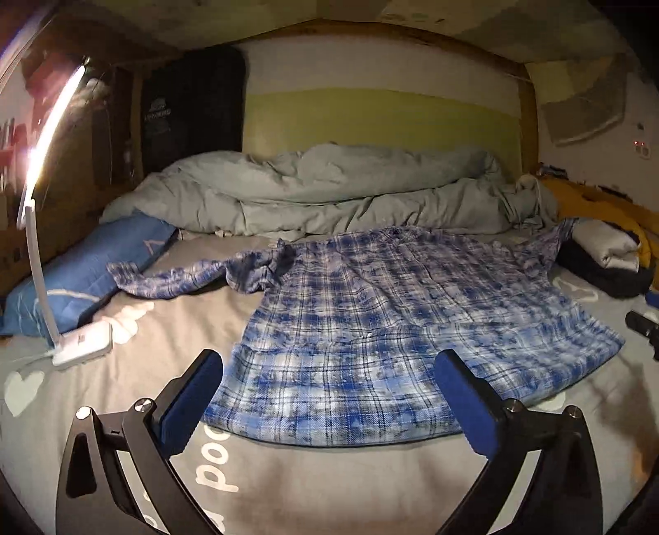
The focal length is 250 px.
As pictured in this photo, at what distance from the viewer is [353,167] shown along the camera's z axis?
0.713 m

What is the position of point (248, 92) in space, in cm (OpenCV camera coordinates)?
(-34.9, -80.1, 84.7)

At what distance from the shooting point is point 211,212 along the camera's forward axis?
722 mm

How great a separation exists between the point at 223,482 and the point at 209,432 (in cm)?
5.6

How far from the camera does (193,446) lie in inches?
6.69

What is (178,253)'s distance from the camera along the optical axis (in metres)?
0.650

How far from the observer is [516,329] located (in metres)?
0.293

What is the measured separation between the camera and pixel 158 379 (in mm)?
239

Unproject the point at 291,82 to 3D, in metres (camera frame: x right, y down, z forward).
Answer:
(-0.157, -0.832, 0.842)

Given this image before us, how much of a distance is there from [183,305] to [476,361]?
1.485ft

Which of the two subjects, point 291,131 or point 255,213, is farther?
point 291,131

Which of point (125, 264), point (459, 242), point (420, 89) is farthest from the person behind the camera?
point (420, 89)

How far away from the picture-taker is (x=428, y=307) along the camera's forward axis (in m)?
0.377

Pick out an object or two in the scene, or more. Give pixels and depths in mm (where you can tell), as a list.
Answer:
- grey bed sheet (330, 485): 150 mm
- blue pillow (82, 268)
- lit white desk lamp (82, 343)
- rumpled grey duvet (330, 193): 691 mm

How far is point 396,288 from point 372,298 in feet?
0.212

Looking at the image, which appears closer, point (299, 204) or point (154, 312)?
point (154, 312)

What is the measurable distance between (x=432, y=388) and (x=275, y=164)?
2.495 ft

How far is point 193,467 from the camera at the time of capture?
0.151 metres
